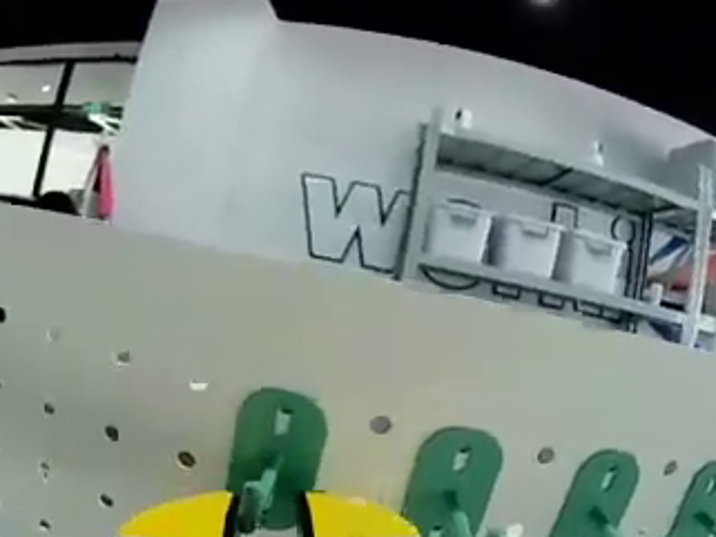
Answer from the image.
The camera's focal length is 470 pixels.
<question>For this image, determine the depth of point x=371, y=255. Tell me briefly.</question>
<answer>Around 2.53 m.</answer>
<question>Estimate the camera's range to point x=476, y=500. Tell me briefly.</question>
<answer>Approximately 0.12 m.</answer>
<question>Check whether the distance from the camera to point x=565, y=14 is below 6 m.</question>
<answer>yes</answer>
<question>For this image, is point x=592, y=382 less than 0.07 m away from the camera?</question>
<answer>no</answer>
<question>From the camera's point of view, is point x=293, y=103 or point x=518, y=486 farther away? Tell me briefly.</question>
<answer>Looks like point x=293, y=103.</answer>
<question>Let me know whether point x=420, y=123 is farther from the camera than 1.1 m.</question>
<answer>yes</answer>
